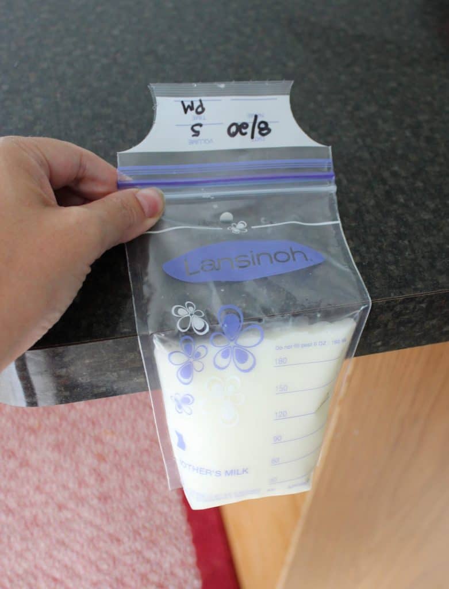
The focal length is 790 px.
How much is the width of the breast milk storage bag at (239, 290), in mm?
About 113 mm.
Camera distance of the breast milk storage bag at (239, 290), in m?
Estimated at 0.369 m.
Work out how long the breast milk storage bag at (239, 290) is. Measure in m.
Around 0.203 m, longest side.
